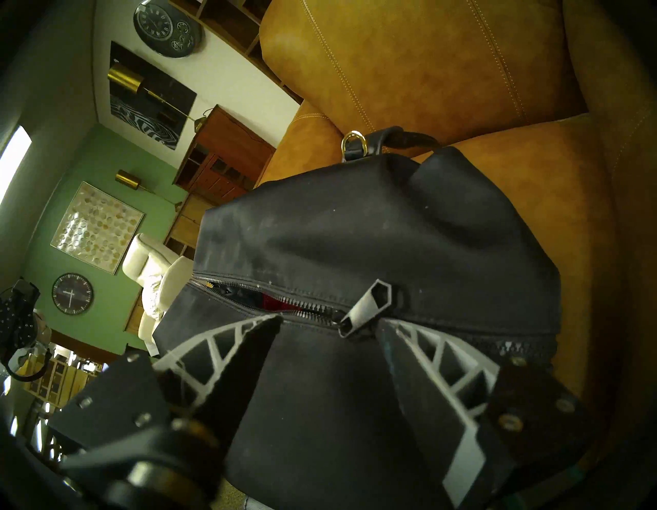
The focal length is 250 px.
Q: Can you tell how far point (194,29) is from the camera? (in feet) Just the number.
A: 4.8
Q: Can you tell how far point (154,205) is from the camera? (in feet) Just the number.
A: 11.9
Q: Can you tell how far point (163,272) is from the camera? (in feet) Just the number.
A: 7.8
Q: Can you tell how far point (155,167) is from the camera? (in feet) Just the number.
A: 11.9
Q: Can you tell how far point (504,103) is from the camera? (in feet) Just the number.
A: 1.2
